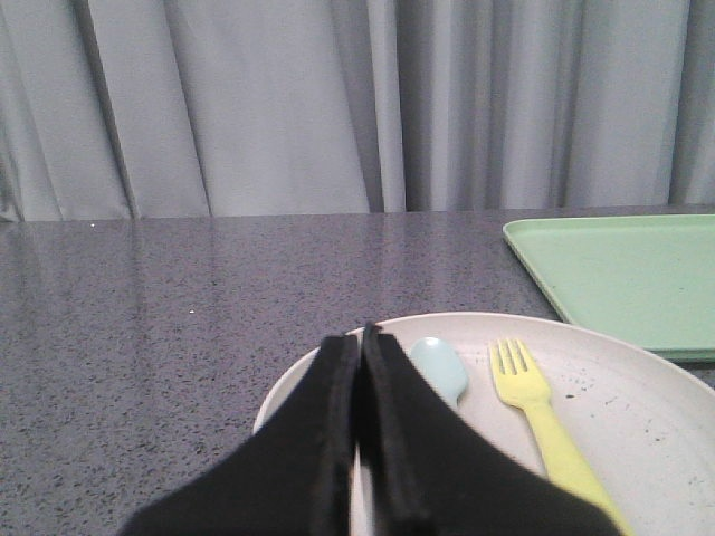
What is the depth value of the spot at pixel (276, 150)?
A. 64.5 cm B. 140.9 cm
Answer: A. 64.5 cm
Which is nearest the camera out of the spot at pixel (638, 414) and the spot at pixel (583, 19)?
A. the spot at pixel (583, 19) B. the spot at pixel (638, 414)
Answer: B. the spot at pixel (638, 414)
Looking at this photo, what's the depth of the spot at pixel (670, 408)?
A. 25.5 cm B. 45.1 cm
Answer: A. 25.5 cm
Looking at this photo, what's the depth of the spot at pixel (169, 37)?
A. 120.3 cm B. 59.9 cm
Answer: B. 59.9 cm
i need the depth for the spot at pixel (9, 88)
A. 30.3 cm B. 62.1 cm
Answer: B. 62.1 cm
